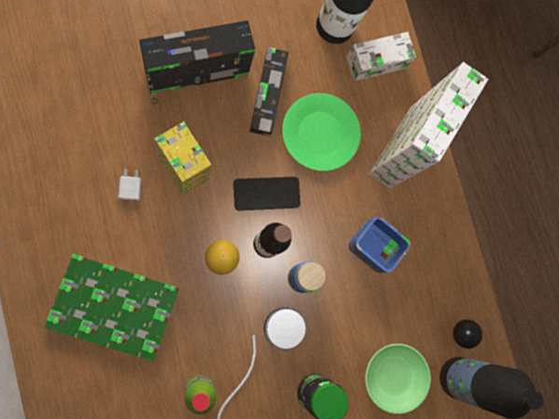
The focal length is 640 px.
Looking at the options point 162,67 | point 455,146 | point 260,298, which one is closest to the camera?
point 162,67

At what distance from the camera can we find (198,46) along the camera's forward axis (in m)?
1.234

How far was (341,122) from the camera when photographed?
141.0 centimetres

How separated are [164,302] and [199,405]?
23.1cm

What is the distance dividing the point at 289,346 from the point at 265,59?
0.603 meters

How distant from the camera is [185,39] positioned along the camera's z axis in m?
1.232

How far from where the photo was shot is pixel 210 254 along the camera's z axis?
4.206 ft

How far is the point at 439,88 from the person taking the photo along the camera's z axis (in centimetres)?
122.7

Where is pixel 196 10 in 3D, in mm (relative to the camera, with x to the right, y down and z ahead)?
(-183, -437, 1405)

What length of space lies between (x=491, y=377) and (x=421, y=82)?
668mm

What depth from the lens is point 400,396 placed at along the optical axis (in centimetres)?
134.9

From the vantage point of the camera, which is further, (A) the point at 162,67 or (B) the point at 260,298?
(B) the point at 260,298

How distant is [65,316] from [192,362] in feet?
0.863

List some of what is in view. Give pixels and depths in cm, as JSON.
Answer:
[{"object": "phone", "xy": [266, 193], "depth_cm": 136.4}, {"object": "charger", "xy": [129, 186], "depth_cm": 131.8}, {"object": "bottle", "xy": [199, 395], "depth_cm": 115.5}]

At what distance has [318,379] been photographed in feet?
4.088

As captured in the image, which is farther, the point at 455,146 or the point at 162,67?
the point at 455,146

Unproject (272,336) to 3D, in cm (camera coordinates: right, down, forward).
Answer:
(-1.5, 25.6, 129.9)

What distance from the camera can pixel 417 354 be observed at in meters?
1.345
